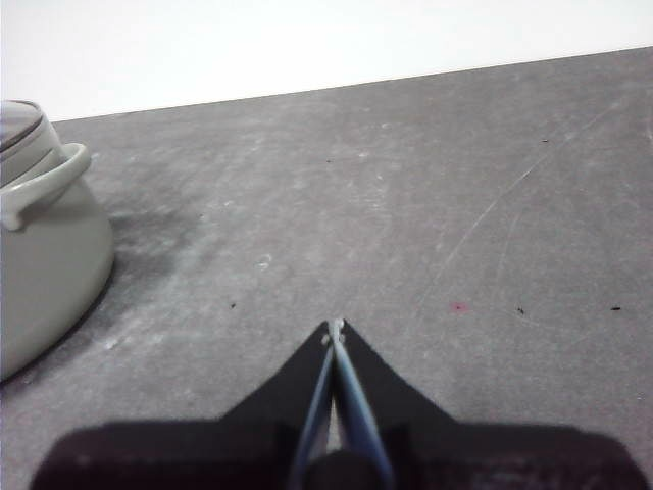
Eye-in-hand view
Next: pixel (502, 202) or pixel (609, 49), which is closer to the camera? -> pixel (502, 202)
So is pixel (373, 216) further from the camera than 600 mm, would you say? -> no
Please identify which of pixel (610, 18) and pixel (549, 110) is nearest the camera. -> pixel (549, 110)
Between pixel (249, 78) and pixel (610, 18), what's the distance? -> 546 mm
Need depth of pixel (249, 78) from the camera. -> 780 mm
